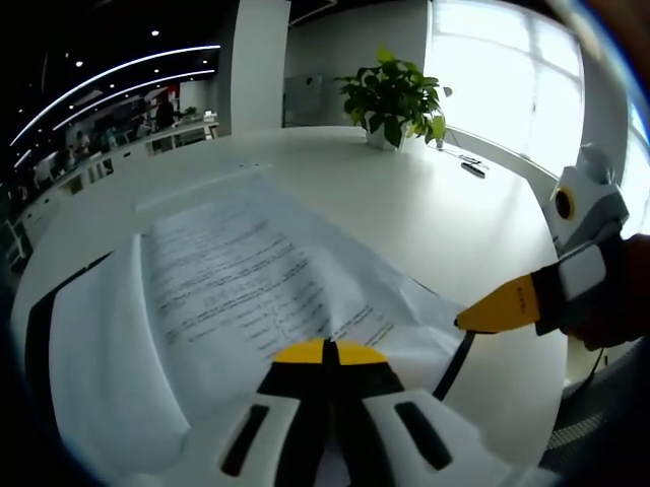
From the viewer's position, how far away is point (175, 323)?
11.3 cm

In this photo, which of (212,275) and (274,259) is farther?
(274,259)

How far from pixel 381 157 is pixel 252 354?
0.566 metres

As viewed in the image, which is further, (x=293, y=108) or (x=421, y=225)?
(x=293, y=108)

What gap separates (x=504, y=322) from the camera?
0.083 meters

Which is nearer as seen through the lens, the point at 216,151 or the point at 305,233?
the point at 305,233

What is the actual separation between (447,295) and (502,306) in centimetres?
8.4

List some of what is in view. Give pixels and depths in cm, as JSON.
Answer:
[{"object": "white printed page", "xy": [245, 285], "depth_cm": 15.1}, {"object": "green potted plant", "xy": [391, 96], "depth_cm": 51.0}]

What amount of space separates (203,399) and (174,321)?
0.061 meters

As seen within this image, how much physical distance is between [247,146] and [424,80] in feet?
2.019

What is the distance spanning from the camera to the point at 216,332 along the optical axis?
0.380ft

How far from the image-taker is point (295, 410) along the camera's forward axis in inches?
1.95

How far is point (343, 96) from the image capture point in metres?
2.327

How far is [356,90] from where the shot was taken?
58.2 centimetres

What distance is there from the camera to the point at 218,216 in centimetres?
22.8

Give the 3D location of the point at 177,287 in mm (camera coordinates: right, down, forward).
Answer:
(-120, 35, 138)

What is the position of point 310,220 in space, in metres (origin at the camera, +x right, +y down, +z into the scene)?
(-0.020, -0.026, 0.240)

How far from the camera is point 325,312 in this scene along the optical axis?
13.9cm
